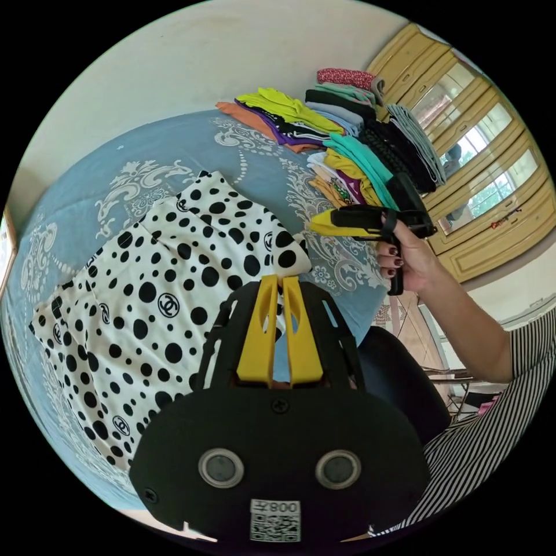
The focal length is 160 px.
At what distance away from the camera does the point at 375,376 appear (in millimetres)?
322

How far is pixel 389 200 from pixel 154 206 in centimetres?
63.8

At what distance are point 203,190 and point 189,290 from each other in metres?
0.241

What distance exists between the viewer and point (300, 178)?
50.2 centimetres

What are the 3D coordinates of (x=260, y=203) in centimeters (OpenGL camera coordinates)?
(-5.1, 21.6, -41.1)

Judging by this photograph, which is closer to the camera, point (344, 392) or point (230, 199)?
point (344, 392)

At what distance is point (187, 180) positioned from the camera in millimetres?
363

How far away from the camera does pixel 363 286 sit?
421 mm

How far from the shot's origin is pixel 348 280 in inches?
16.23

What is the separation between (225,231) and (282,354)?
271 mm

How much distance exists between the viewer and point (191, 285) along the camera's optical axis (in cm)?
28.1

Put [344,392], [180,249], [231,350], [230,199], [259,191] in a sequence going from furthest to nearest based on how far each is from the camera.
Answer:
1. [259,191]
2. [230,199]
3. [180,249]
4. [231,350]
5. [344,392]

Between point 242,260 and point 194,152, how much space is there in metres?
0.459

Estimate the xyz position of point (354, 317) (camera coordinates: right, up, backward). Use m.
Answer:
(0.191, -0.086, -0.382)

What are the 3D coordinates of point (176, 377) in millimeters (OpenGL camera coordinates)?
(-180, -164, -224)

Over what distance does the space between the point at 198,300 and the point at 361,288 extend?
0.398m

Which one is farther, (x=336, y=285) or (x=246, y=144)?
(x=246, y=144)

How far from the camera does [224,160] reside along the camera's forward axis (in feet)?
1.408

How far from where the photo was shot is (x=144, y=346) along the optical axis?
220mm

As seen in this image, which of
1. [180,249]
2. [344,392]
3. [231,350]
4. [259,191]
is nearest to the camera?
[344,392]

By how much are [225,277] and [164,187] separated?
0.328 m

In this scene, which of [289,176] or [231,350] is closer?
[231,350]

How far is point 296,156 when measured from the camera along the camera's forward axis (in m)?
0.556
